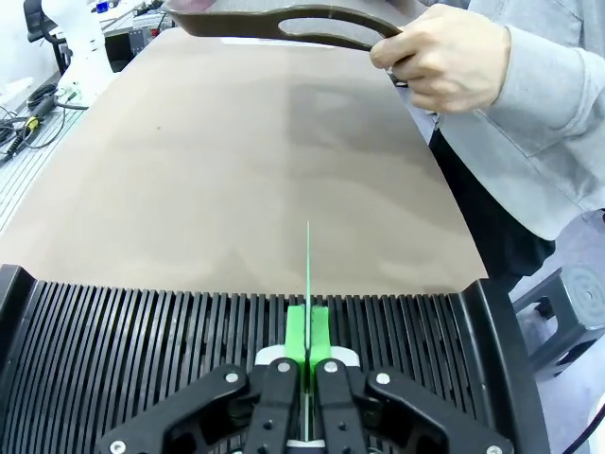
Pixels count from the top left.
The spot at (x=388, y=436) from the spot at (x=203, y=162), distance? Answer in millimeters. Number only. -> 399
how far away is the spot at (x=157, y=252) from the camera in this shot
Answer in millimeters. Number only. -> 326
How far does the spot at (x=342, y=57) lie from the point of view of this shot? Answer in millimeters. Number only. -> 710
